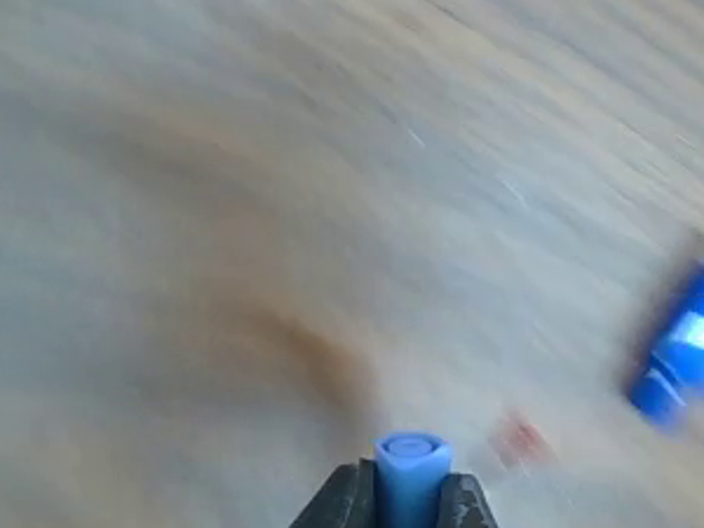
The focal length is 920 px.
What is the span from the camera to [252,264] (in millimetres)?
179

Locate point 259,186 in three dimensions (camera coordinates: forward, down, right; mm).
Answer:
(177, -14, -17)

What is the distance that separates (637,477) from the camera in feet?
0.65

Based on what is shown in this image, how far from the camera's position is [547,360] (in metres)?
0.19

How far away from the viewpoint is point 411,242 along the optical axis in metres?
0.18

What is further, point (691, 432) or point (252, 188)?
point (691, 432)

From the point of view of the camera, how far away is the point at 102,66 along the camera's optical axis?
170 millimetres

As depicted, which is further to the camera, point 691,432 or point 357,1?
point 691,432

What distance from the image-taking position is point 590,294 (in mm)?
188

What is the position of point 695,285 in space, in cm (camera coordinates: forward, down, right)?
(18.8, 0.4, 7.3)

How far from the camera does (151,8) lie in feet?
0.56

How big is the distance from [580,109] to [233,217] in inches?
2.79

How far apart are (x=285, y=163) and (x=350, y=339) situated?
0.04m

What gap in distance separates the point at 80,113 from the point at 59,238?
0.075ft

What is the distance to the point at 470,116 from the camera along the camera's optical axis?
0.585ft

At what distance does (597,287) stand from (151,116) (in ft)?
0.31

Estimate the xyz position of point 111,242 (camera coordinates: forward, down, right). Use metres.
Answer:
(0.176, -0.004, -0.044)

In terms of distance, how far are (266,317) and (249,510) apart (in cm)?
4.1

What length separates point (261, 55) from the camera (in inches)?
6.79

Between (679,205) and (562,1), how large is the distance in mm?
48
